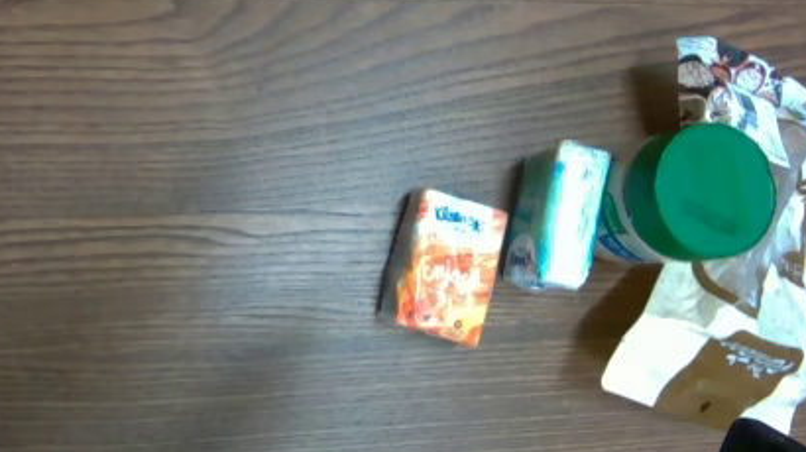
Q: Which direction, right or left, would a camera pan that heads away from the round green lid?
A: Left.
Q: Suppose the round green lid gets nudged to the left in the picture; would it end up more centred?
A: Yes.
